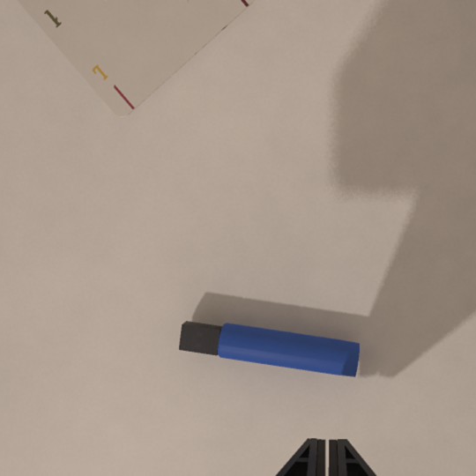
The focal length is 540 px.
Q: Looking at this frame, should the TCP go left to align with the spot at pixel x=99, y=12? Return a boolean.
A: True
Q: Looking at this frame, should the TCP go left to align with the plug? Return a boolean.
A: True
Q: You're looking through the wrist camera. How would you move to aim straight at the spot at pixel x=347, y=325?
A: Right by 0.6 centimetres, up by 3.1 centimetres
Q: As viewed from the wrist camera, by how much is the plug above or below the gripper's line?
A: Up by 2.7 centimetres
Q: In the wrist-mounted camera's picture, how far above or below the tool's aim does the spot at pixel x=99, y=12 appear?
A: Up by 12.7 centimetres
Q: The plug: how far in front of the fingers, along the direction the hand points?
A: 1.4 centimetres
